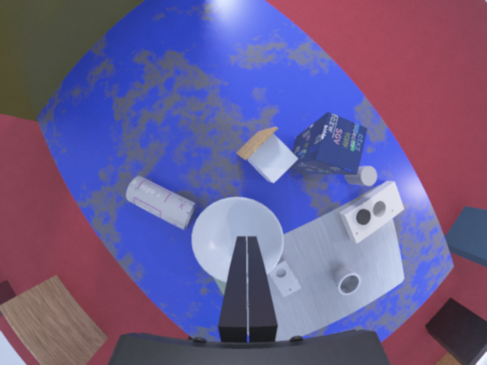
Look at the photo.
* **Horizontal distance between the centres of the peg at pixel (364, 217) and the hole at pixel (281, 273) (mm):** 192
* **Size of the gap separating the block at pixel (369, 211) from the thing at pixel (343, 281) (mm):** 58
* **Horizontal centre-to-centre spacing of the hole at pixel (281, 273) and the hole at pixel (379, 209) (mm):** 232
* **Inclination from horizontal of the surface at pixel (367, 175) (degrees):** 0
